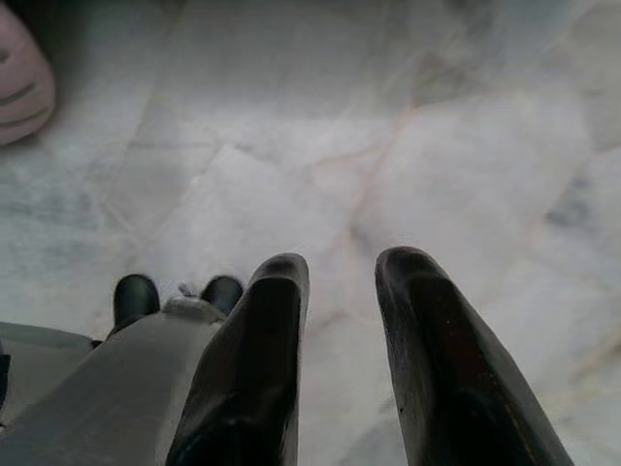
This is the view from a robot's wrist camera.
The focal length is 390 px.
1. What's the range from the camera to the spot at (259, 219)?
64.0 cm.
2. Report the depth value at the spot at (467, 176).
66.1 cm.
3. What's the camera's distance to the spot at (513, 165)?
66.9 cm.
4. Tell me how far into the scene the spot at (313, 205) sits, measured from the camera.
64.5 cm.
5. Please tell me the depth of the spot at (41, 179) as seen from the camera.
62.5 cm.
